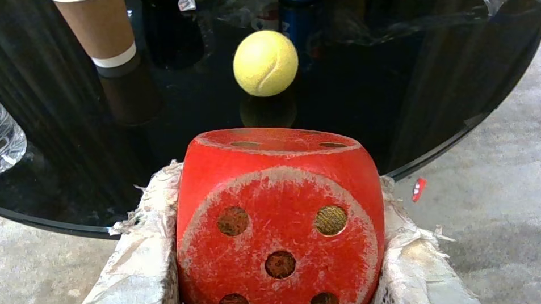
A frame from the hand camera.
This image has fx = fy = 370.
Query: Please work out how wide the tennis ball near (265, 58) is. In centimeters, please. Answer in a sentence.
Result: The real width of the tennis ball near (265, 58) is roughly 6.3 centimeters.
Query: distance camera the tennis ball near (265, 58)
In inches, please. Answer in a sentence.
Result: Along the camera's viewing axis, the tennis ball near (265, 58) is 13.6 inches out.
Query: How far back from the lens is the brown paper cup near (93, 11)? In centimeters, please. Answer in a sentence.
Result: From the viewpoint of this photo, the brown paper cup near (93, 11) is 39.1 centimeters away.
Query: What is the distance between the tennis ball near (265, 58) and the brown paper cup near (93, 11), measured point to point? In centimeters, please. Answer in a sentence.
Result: The estimated distance from the brown paper cup near (93, 11) to the tennis ball near (265, 58) is 20.0 centimeters.
